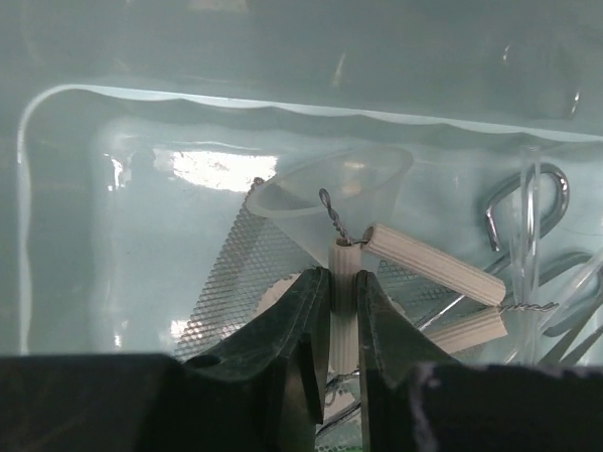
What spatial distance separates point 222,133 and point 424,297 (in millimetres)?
115

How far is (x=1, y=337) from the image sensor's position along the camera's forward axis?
158 mm

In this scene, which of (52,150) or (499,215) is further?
(499,215)

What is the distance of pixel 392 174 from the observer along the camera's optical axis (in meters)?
0.192

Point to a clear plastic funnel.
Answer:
[365,200]

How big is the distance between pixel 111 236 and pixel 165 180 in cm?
3.4

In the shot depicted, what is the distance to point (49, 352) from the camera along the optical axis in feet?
0.598

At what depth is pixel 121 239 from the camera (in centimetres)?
20.2

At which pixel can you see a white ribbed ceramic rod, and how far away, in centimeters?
(342,265), 13.7 centimeters

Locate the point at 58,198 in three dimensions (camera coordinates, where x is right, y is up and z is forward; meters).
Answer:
(-0.090, 0.010, 0.176)

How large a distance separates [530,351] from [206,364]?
18.2 cm

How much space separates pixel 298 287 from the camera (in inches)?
4.84

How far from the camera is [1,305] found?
6.15 inches

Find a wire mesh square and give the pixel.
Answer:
[239, 270]

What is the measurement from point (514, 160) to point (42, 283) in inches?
7.82

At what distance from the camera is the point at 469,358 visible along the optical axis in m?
0.195

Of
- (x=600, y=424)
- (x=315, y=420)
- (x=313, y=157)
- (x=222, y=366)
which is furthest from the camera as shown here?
(x=313, y=157)

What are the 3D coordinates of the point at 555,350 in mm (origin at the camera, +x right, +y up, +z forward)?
(124, -62, 199)

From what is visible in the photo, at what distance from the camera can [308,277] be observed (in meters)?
0.132

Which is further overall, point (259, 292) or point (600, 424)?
point (259, 292)
